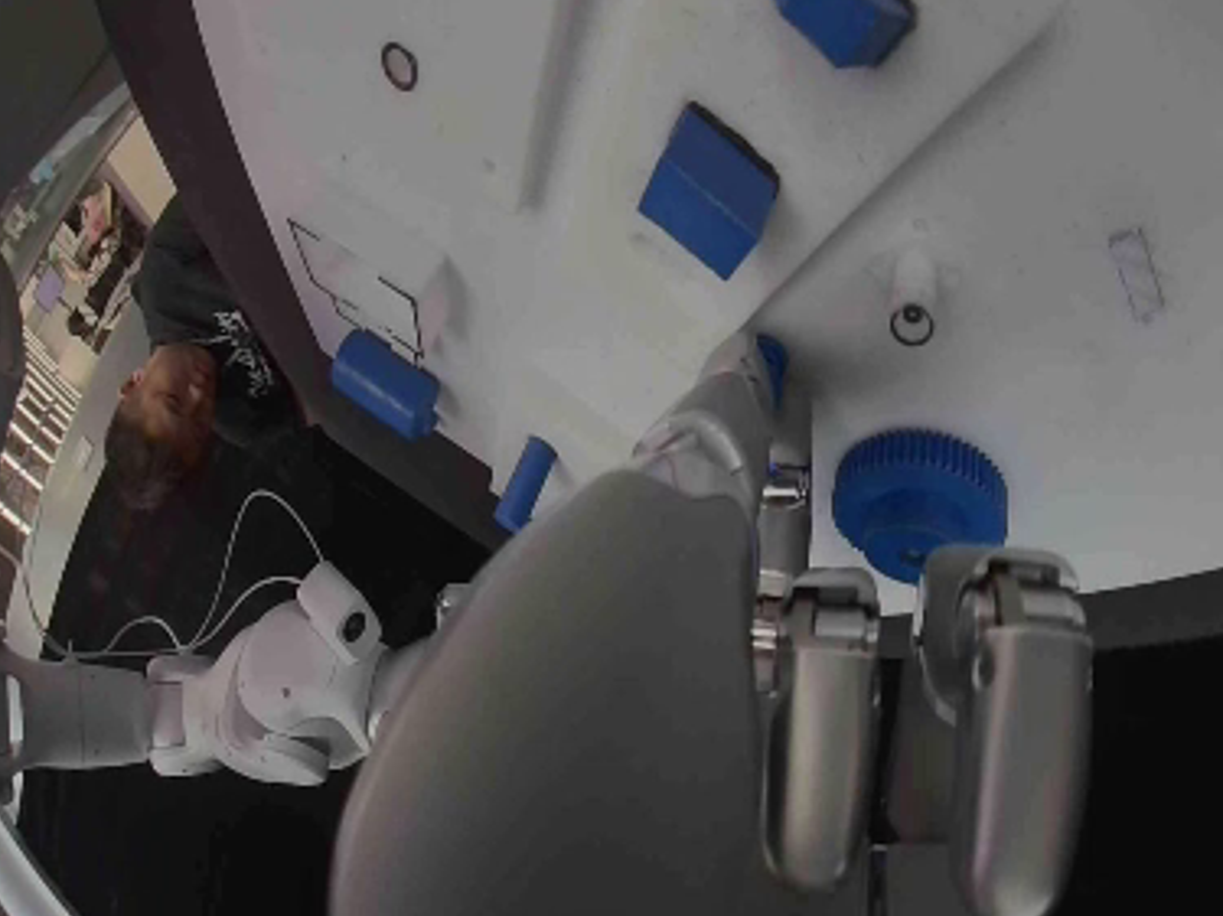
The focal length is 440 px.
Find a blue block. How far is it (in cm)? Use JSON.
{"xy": [709, 187], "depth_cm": 6.7}
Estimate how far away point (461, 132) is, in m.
0.09
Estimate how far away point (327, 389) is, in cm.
39.2
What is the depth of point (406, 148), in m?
0.11
